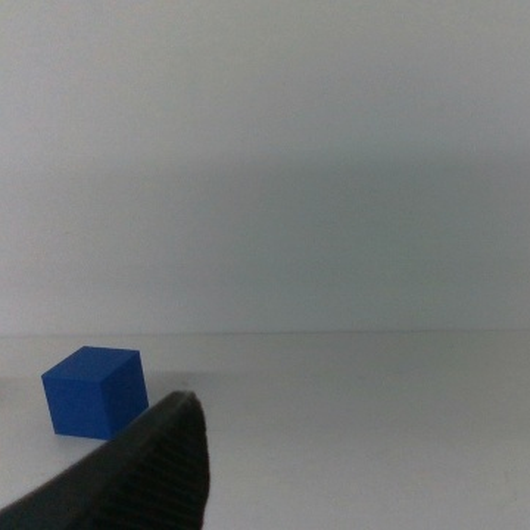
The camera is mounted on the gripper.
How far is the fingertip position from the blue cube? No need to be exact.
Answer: About 419 millimeters
